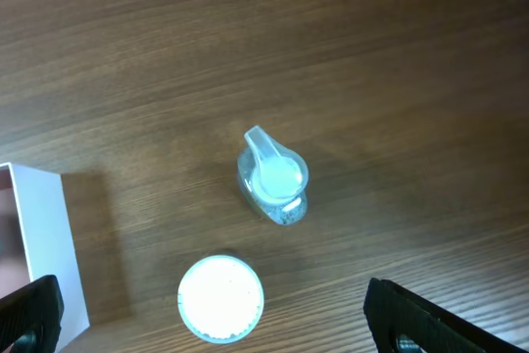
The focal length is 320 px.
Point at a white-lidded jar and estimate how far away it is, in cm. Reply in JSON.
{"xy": [220, 297], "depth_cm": 30.2}
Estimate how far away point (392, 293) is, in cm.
8.3
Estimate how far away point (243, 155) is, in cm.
30.0
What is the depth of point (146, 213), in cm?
39.0
